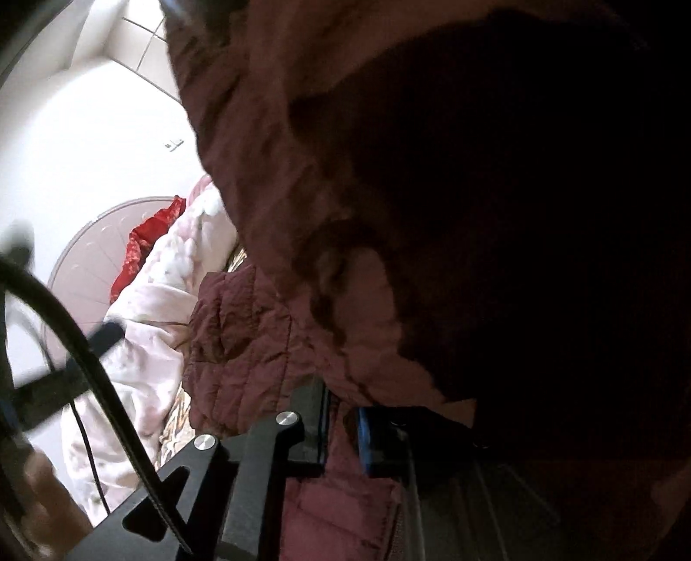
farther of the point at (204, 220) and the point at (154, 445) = the point at (204, 220)
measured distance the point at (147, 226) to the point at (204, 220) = 70.4 centimeters
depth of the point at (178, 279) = 54.9 centimeters
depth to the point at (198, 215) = 62.3 centimeters
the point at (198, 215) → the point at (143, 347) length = 36.8 centimeters
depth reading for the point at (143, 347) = 45.3 centimeters
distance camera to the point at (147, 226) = 101.2 centimeters
